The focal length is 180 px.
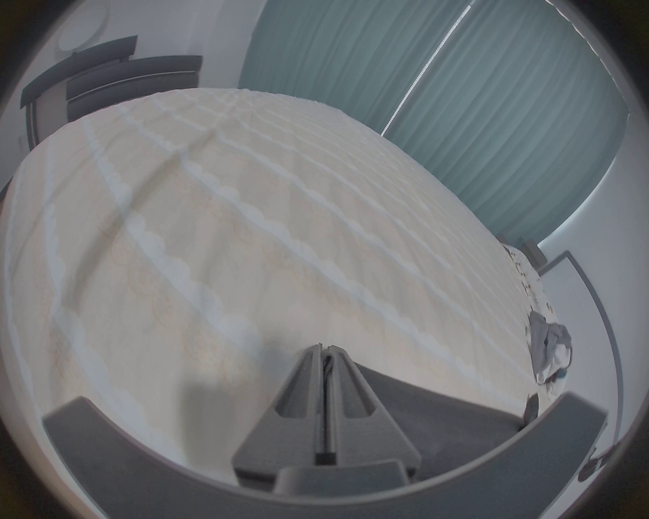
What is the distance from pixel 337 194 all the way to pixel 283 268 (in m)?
0.14

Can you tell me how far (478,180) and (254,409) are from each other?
5.629ft

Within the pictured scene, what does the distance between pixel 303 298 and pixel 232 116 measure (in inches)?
14.06

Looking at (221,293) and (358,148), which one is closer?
(221,293)

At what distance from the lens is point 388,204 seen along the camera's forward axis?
0.27 metres

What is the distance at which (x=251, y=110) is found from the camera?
308mm

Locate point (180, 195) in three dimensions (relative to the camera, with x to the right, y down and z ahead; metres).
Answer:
(-0.122, -0.055, 0.118)

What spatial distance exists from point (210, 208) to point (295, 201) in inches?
3.26

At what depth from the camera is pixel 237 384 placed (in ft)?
0.24

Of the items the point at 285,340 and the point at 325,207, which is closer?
the point at 285,340

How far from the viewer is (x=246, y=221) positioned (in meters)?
0.14

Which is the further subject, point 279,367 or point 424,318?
point 424,318

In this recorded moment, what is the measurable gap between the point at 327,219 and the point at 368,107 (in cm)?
147.7

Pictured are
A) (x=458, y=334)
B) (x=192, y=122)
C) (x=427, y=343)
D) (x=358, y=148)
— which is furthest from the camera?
(x=358, y=148)

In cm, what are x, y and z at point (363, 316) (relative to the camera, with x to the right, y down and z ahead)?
(3.1, 4.4, 13.2)

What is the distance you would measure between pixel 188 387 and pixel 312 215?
0.17 m

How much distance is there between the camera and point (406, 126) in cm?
104.7

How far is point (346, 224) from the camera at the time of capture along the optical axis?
0.19 m

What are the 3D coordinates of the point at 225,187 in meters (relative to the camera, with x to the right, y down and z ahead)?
(-0.093, -0.067, 0.145)

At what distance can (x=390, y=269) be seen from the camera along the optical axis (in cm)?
17.8

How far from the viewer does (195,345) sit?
2.94 inches

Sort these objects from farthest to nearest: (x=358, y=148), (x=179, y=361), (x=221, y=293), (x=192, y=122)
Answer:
(x=358, y=148)
(x=192, y=122)
(x=221, y=293)
(x=179, y=361)

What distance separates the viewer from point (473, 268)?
31.1cm
